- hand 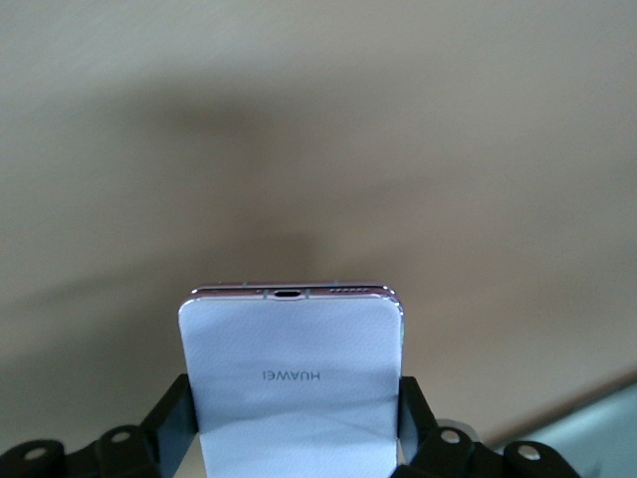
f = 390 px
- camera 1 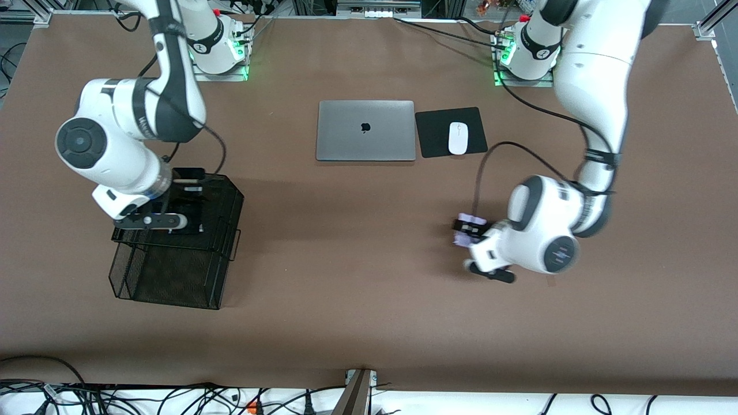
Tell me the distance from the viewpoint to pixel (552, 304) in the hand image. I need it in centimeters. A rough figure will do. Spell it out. thirty-two centimetres
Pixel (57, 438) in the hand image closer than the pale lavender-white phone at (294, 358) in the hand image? no
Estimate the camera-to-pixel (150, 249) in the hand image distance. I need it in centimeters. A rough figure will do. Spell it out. twenty centimetres
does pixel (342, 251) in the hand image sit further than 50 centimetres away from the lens no
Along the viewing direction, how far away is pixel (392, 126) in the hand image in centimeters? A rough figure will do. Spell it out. twenty-two centimetres
